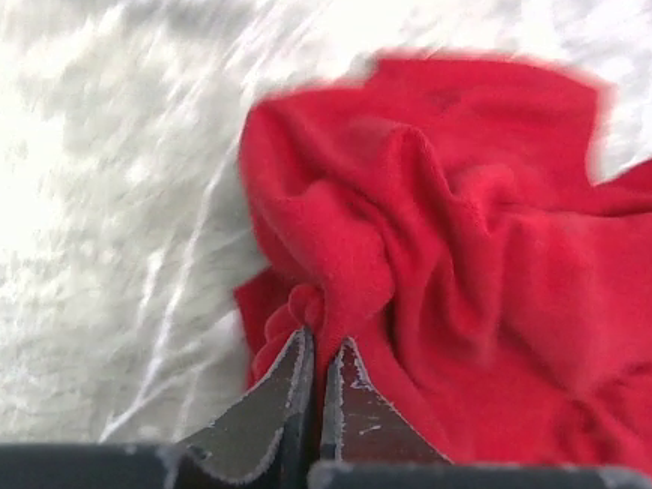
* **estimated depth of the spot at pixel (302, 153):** 21.6 cm
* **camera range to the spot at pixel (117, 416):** 24.5 cm
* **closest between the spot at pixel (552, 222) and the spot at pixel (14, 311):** the spot at pixel (14, 311)
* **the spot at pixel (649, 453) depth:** 36.2 cm
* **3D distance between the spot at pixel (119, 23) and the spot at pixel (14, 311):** 12.7 cm
